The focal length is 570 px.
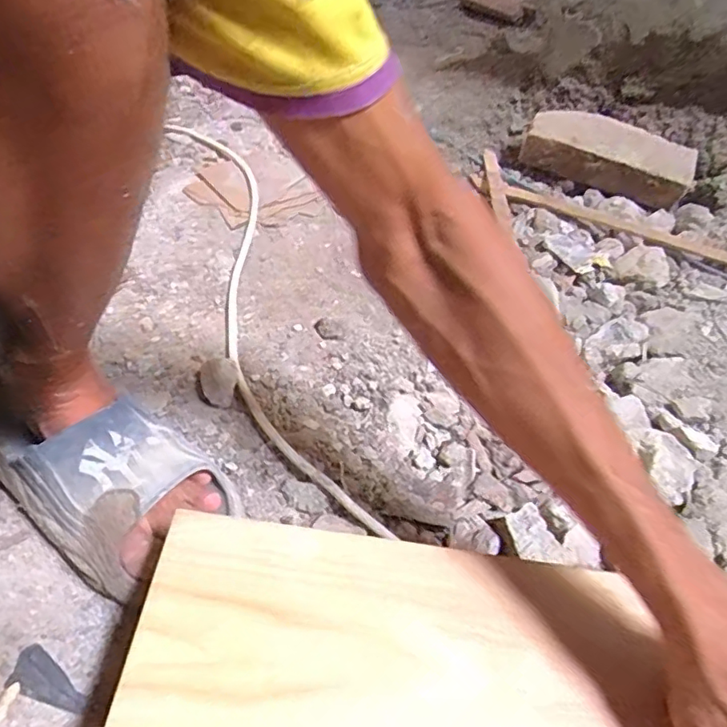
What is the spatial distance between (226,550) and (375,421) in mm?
224

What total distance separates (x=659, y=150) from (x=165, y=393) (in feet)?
2.514

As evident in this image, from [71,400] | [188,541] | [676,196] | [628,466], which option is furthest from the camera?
[676,196]

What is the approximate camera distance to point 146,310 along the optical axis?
65.6cm

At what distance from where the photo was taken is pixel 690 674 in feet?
0.986

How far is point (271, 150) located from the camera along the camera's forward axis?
3.009 feet

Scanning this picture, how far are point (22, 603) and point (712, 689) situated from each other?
457 millimetres

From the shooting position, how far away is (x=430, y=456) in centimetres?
54.1

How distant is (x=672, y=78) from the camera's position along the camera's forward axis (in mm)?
787

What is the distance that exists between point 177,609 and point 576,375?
0.892ft

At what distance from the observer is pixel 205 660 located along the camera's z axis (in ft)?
1.079

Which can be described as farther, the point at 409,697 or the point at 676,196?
the point at 676,196

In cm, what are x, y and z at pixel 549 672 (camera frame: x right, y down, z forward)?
(11.6, 19.4, 35.6)

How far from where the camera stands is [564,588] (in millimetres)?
399

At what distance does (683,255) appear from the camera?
2.440 ft

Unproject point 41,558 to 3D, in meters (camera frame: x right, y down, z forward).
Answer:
(-0.256, 0.155, 0.453)

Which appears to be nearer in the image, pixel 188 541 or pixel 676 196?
pixel 188 541

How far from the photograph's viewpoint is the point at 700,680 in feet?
0.972

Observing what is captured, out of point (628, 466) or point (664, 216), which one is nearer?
point (628, 466)

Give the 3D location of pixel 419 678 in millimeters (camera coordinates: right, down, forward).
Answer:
(34, 191, 345)

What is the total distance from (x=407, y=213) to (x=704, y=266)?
602 mm

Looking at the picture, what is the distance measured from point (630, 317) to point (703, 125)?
393mm

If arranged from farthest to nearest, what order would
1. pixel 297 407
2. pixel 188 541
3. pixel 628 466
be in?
pixel 297 407 → pixel 188 541 → pixel 628 466
